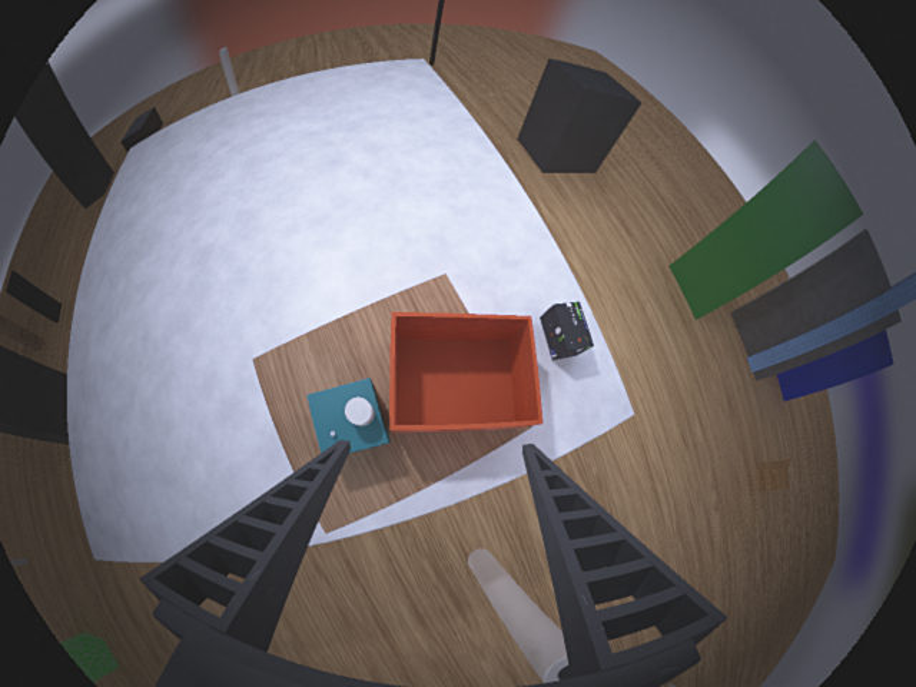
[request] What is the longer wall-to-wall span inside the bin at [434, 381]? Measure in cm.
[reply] 16.9
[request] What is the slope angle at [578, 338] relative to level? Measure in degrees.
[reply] 0
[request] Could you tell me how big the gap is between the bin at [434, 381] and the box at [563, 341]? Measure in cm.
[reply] 6.1
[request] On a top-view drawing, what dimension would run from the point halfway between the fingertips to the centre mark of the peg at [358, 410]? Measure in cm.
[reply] 7.4
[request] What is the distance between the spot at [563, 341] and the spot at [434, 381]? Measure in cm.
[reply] 19.7
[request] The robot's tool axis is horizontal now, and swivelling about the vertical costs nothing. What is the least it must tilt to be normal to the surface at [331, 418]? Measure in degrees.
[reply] 90
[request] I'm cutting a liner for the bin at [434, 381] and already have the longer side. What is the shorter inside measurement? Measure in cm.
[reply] 12.9
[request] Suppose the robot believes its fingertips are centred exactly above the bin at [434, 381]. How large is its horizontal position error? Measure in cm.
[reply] 10.6
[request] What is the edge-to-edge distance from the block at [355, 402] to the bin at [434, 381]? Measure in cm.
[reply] 0.7
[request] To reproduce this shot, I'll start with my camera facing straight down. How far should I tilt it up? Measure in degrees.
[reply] 21
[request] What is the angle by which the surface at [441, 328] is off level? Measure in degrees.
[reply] 90
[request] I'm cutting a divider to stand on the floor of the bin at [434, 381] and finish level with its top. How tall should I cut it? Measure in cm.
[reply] 8.5
